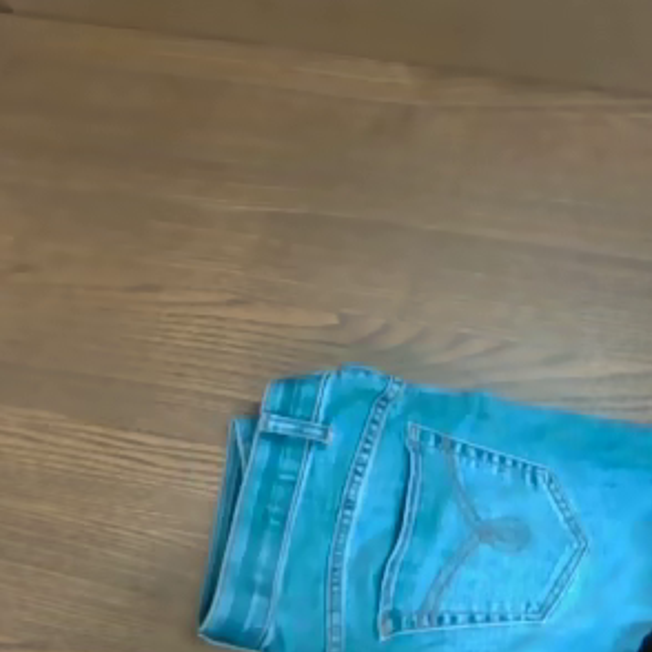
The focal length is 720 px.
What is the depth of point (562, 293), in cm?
57.8
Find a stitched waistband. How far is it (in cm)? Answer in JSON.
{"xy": [276, 440], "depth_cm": 53.5}
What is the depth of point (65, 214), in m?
0.610
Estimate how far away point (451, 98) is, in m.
0.637
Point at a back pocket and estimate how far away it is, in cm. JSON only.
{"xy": [491, 542], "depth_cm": 50.7}
